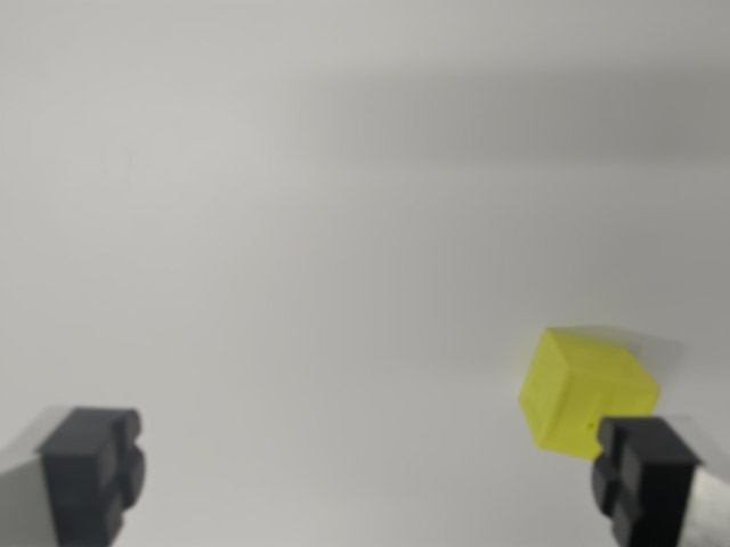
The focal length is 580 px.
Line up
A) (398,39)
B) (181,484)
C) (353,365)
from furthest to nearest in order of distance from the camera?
(181,484) → (353,365) → (398,39)

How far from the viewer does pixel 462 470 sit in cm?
39.9

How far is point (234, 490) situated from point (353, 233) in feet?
0.68

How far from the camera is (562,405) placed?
322 millimetres

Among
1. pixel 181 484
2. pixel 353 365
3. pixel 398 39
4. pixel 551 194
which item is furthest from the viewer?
pixel 181 484

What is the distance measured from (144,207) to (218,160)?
55 mm

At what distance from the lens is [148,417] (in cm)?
39.2

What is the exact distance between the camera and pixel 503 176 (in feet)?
1.10

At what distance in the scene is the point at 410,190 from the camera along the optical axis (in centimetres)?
34.0

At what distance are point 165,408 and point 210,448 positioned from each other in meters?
0.04

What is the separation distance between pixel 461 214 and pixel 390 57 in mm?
97

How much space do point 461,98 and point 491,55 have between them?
2.7 cm

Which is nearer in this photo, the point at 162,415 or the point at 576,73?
the point at 576,73

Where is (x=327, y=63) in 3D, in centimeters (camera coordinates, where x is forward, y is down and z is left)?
(32.0, -11.7, 2.5)

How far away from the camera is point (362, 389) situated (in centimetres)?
38.2

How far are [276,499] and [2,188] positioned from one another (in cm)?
26.8

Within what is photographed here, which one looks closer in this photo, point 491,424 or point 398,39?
point 398,39

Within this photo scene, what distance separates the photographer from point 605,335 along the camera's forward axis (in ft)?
1.20

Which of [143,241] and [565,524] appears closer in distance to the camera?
[143,241]

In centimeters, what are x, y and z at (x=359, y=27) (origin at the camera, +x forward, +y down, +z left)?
(31.4, -13.4, 0.8)

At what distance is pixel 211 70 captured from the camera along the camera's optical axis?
0.32 meters

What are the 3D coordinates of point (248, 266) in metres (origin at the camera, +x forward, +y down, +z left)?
(0.357, -0.006, 0.078)

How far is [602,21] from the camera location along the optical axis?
12.21 inches
